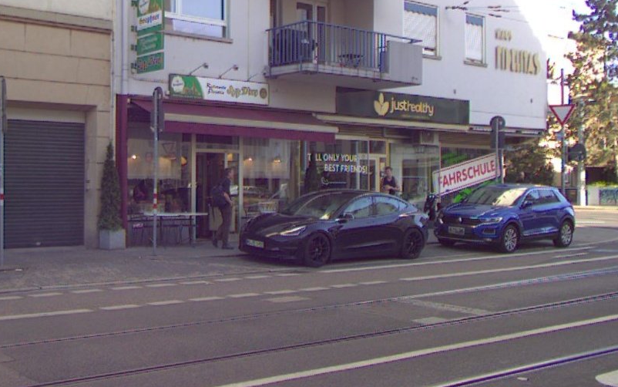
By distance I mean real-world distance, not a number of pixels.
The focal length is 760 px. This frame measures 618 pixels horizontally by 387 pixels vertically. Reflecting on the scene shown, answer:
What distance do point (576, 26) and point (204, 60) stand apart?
53530 millimetres

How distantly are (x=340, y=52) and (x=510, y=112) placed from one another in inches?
284

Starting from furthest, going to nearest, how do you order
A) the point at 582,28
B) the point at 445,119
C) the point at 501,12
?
1. the point at 582,28
2. the point at 501,12
3. the point at 445,119

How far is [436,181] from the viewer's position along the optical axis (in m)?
27.0

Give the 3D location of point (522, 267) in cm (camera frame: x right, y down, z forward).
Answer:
(347, 119, 1394)

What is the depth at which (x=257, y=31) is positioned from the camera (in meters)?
19.1

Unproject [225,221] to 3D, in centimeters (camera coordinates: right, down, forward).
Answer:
(-188, 61, 1693)

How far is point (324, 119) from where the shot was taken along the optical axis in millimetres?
22034

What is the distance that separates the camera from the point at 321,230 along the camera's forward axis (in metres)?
15.4

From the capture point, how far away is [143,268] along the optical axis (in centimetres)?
1294

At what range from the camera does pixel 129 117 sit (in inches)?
665

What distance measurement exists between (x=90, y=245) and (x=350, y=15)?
36.2 ft

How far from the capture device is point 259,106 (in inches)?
758

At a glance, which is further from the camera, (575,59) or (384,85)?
(575,59)

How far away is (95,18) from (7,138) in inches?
123

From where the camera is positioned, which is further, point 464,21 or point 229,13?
point 464,21

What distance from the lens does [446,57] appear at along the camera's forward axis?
81.0 feet

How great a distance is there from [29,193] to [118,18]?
4.19 meters

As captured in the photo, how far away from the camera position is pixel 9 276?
11.3 m

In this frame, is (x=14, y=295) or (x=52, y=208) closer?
(x=14, y=295)

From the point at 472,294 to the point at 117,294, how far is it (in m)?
4.59

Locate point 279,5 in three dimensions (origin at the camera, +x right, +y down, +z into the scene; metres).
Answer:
(-0.85, -5.00, 21.22)

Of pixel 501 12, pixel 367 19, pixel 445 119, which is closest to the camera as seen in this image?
pixel 367 19
